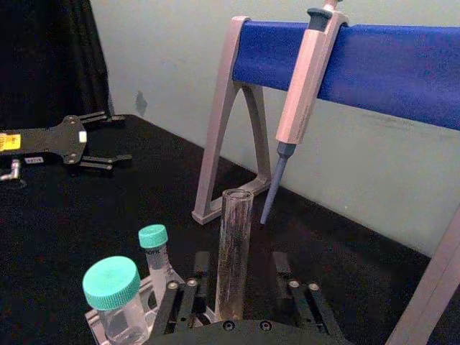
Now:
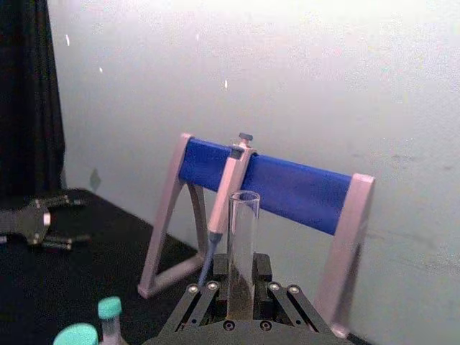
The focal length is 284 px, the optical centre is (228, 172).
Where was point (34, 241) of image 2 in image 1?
[71, 161]
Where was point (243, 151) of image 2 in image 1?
[330, 16]
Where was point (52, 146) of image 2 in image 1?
[94, 70]
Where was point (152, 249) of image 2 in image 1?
[204, 170]
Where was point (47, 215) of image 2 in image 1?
[83, 132]
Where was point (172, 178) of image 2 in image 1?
[225, 79]
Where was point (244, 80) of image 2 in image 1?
out of view
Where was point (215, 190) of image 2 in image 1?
[285, 88]
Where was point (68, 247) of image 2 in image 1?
[109, 168]
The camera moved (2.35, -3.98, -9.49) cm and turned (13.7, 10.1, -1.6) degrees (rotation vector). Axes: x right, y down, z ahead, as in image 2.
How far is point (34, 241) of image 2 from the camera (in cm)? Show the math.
Match in image 1: (71, 161)
Lens distortion: small
Corrected for the turn = (71, 161) rotated by (-13.7, -10.1, 1.6) degrees = (-7, 227)
Parallax in x = -7 − 34 = -41 px
Pixels from centre = -7 − 228 = -235 px
Depth = (focal length × move right − pixels from centre × move ahead) ÷ parallax = (284 × 2.35 − (-235) × (-9.49)) ÷ (-41) = (667.4 − 2230.15) ÷ (-41) = -1562.75 ÷ (-41) = 38.1 cm
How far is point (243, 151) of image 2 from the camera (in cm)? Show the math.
Match in image 1: (330, 16)
Lens distortion: small
Corrected for the turn = (330, 16) rotated by (-13.7, -10.1, 1.6) degrees = (273, 102)
Parallax in y = 102 − 151 = -49 px
Pixels from centre = 102 − 172 = -70 px
Depth = (focal length × move down − pixels from centre × move ahead) ÷ parallax = (284 × (-3.98) − (-70) × (-9.49)) ÷ (-49) = (-1130.32 − 664.3) ÷ (-49) = -1794.62 ÷ (-49) = 36.6 cm
